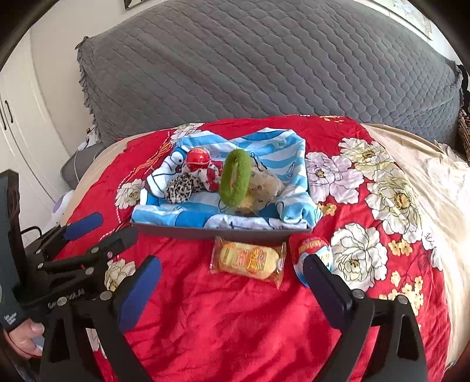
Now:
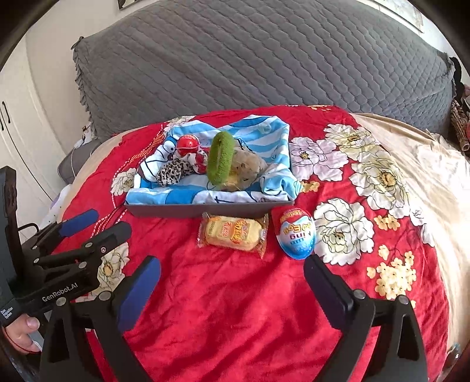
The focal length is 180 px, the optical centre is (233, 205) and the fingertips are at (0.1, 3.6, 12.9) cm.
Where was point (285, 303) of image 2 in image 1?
[299, 331]
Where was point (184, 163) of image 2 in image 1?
[194, 179]
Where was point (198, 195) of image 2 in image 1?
[211, 219]
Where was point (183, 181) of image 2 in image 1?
[193, 198]
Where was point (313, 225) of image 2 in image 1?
[330, 254]
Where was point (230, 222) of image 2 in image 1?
[246, 249]
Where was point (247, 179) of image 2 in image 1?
[262, 200]
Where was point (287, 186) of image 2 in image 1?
[307, 214]
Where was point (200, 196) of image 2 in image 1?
[213, 220]
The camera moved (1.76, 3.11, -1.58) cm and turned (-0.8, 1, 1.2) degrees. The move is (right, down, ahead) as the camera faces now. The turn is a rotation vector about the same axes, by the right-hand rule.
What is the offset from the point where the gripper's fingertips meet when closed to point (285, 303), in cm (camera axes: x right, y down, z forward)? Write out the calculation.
Match in image 1: (299, 331)
Lens distortion: too large to triangulate
Depth by eye ≈ 18.6 cm
Right of the camera ≈ 6.1 cm
Down from the camera ≈ 11.7 cm
From the fingertips = (right, down, depth) − fingertips = (6.1, 11.7, 18.6) − (0.1, 3.6, 12.9) = (6.0, 8.1, 5.7) cm
Between the fingers? no
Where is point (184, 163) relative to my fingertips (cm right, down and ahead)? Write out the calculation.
Match in image 1: (194, 179)
Lens distortion: too large to triangulate
Depth by eye ≈ 33.2 cm
Right of the camera ≈ -9.5 cm
Down from the camera ≈ -8.1 cm
From the fingertips = (right, down, depth) − fingertips = (-9.5, -8.1, 33.2) − (0.1, 3.6, 12.9) = (-9.6, -11.7, 20.3) cm
Between the fingers? no
